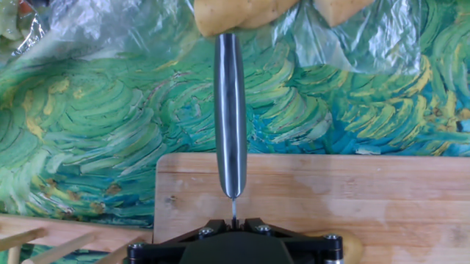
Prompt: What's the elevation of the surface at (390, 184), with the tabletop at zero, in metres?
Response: 0.016 metres.

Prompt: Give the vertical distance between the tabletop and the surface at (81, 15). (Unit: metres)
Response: 0.033 metres.

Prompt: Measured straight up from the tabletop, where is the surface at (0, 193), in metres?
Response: 0.000 metres.

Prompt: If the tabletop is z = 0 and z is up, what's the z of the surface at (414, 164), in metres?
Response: 0.016 metres.

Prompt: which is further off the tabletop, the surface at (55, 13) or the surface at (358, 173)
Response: The surface at (55, 13).

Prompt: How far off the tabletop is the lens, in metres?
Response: 0.313 metres.

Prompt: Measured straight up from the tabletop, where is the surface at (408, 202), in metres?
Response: 0.016 metres.

